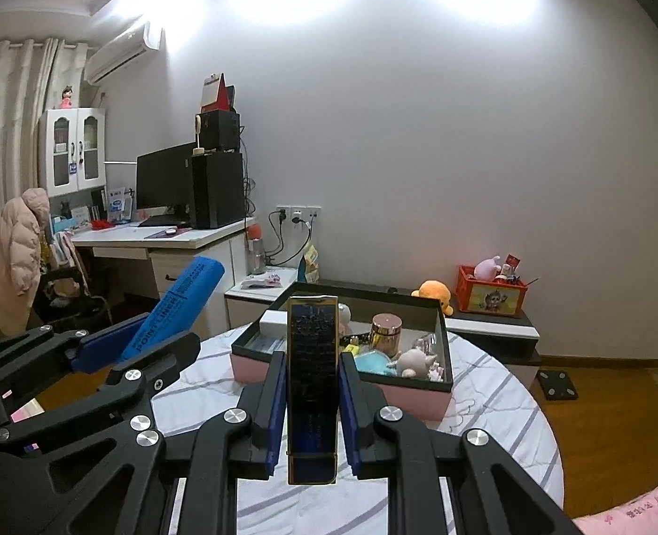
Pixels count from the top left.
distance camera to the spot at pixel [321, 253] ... 152 cm
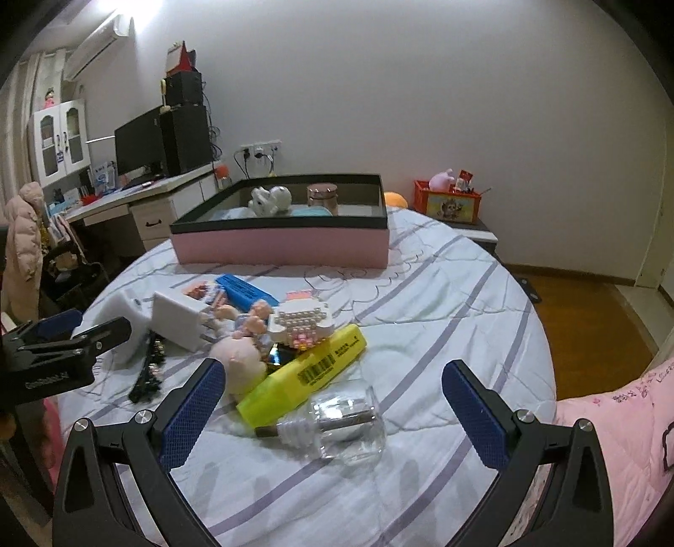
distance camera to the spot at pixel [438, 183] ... 112 cm
